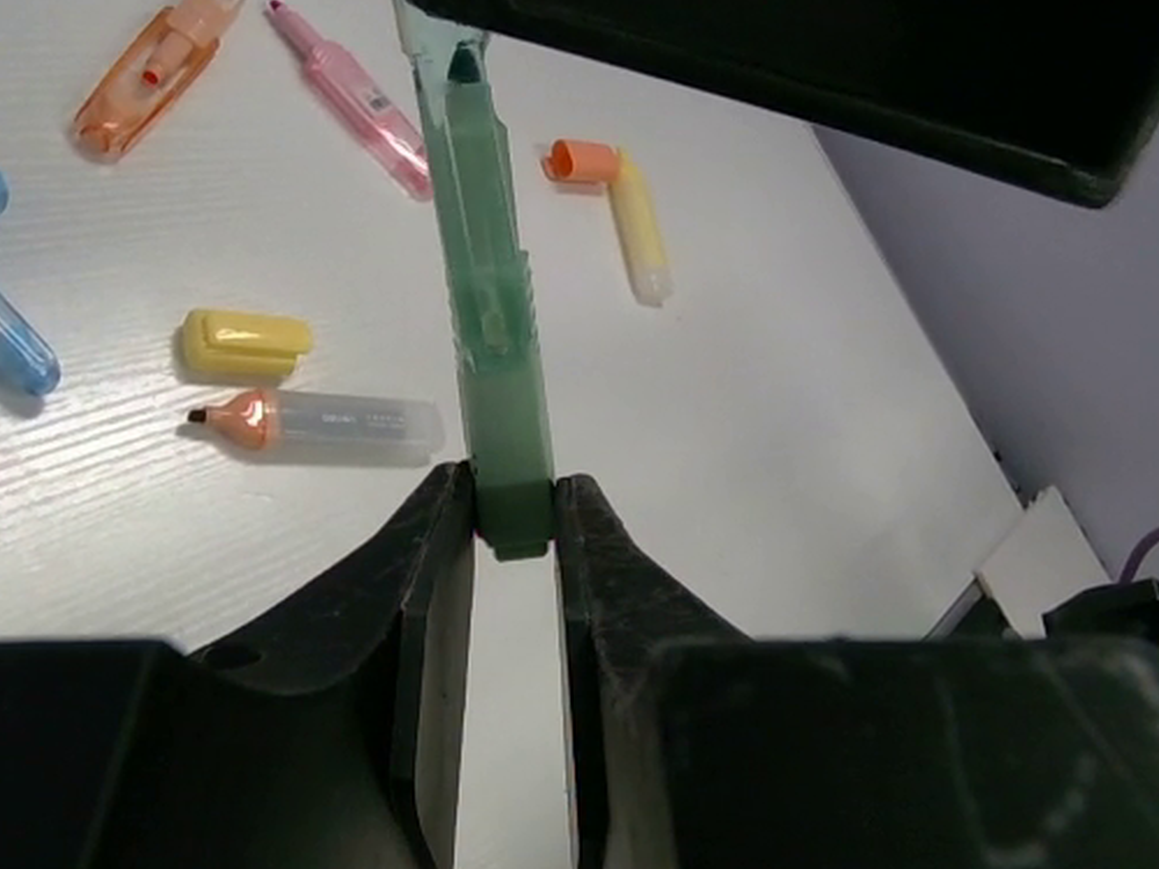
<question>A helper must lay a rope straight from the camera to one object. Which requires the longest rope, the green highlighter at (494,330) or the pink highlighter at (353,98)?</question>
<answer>The pink highlighter.</answer>
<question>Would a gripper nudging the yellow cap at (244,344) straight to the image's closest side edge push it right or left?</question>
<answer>Left.</answer>
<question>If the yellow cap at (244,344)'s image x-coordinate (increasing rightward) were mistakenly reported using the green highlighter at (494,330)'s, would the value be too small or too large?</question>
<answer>Too large.</answer>
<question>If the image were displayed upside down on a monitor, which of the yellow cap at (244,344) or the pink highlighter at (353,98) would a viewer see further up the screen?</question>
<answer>The yellow cap.</answer>
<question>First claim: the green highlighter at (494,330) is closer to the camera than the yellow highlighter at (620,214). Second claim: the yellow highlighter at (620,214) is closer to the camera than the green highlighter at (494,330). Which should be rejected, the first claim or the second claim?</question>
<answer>The second claim.</answer>
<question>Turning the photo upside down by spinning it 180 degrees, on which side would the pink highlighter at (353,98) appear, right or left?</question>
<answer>Right.</answer>
